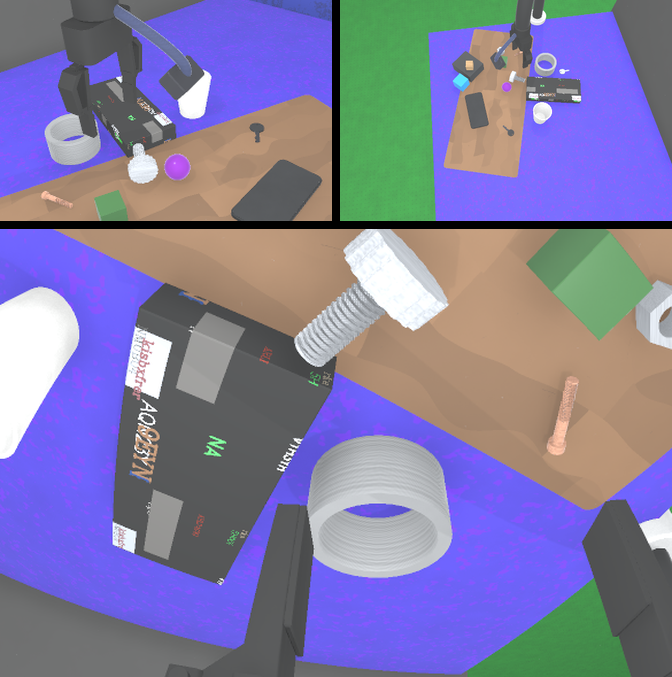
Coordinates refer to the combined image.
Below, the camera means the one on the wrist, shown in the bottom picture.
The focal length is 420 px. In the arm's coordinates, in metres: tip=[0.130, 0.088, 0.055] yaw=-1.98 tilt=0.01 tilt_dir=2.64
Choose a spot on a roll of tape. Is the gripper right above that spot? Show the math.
Roll of tape: at (378, 482)
Spot straight below the gripper: (423, 325)
Offset right in the image ≈ -0.022 m
Offset up in the image ≈ -0.077 m
Image right, in the arm's axes = (cos(yaw), sin(yaw)) = (cos(-1.98), sin(-1.98)) = (-0.398, -0.917)
Image up, in the arm's axes = (-sin(yaw), cos(yaw)) = (0.917, -0.398)
Move = offset right × image right + offset up × image up = -0.022 × (-0.398, -0.917) + (-0.077) × (0.917, -0.398) = (-0.062, 0.051) m
Goal = tip + move = (0.130, 0.088) + (-0.062, 0.051) = (0.068, 0.139) m
Distance to move = √((-0.062)² + 0.051²) = 0.080 m
Lined up (within 0.02 m)? 0.080 ≥ 0.02, so no
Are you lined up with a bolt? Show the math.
Bolt: at (386, 287)
Spot straight below the gripper: (423, 325)
Offset right in the image ≈ -0.021 m
Offset up in the image ≈ 0.039 m
Image right, in the arm's axes = (cos(yaw), sin(yaw)) = (cos(-1.98), sin(-1.98)) = (-0.398, -0.917)
Image up, in the arm's axes = (-sin(yaw), cos(yaw)) = (0.917, -0.398)
Move = offset right × image right + offset up × image up = -0.021 × (-0.398, -0.917) + 0.039 × (0.917, -0.398) = (0.044, 0.004) m
Goal = tip + move = (0.130, 0.088) + (0.044, 0.004) = (0.174, 0.092) m
Distance to move = √(0.044² + 0.004²) = 0.044 m
Lined up (within 0.02 m)? 0.044 ≥ 0.02, so no
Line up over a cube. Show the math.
Cube: at (591, 274)
Spot straight below the gripper: (423, 325)
Offset right in the image ≈ 0.065 m
Offset up in the image ≈ 0.048 m
Image right, in the arm's axes = (cos(yaw), sin(yaw)) = (cos(-1.98), sin(-1.98)) = (-0.398, -0.917)
Image up, in the arm's axes = (-sin(yaw), cos(yaw)) = (0.917, -0.398)
Move = offset right × image right + offset up × image up = 0.065 × (-0.398, -0.917) + 0.048 × (0.917, -0.398) = (0.018, -0.079) m
Goal = tip + move = (0.130, 0.088) + (0.018, -0.079) = (0.148, 0.009) m
Distance to move = √(0.018² + (-0.079)²) = 0.081 m
Lined up to begin with (within 0.02 m)? 0.081 ≥ 0.02, so no
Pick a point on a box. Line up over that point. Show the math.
Box: at (205, 430)
Spot straight below the gripper: (423, 325)
Offset right in the image ≈ -0.117 m
Offset up in the image ≈ -0.045 m
Image right, in the arm's axes = (cos(yaw), sin(yaw)) = (cos(-1.98), sin(-1.98)) = (-0.398, -0.917)
Image up, in the arm's axes = (-sin(yaw), cos(yaw)) = (0.917, -0.398)
Move = offset right × image right + offset up × image up = -0.117 × (-0.398, -0.917) + (-0.045) × (0.917, -0.398) = (0.005, 0.125) m
Goal = tip + move = (0.130, 0.088) + (0.005, 0.125) = (0.135, 0.213) m
Distance to move = √(0.005² + 0.125²) = 0.125 m
Lined up to begin with (within 0.02 m)? 0.125 ≥ 0.02, so no
